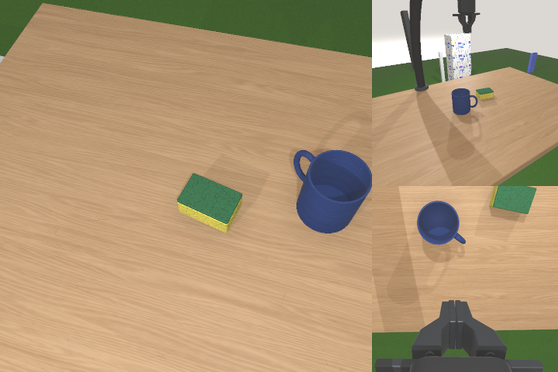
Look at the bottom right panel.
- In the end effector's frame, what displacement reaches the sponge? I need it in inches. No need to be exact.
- Right: 6 inches, up: 3 inches, forward: 13 inches
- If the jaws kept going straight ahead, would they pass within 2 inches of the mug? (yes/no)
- Yes
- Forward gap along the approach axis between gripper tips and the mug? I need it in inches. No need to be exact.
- 14 inches
